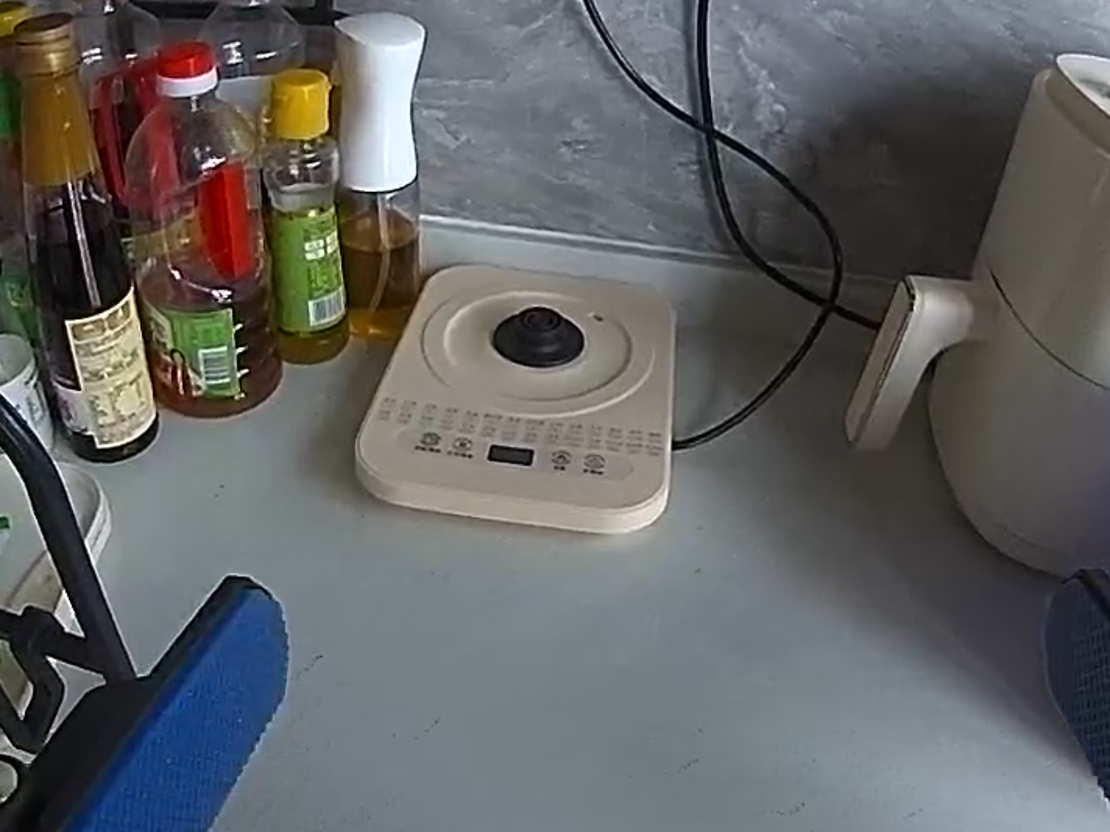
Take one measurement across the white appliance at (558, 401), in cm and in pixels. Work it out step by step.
Actual size: about 17.0 cm
Edge pixels: (382, 380), (670, 415)
Apparent size = sqrt((670 - 382)^2 + (415 - 380)^2) = 290 px
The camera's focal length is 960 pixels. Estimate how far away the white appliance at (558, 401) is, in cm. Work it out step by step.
Distance = focal length * actual size / apparent size = 960 * 17.0 / 290 = 56.3 cm
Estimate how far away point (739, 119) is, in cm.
62.2
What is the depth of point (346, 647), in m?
0.42
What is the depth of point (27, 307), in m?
0.45
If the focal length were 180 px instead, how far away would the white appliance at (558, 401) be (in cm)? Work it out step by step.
Distance = focal length * actual size / apparent size = 180 * 17.0 / 290 = 10.6 cm
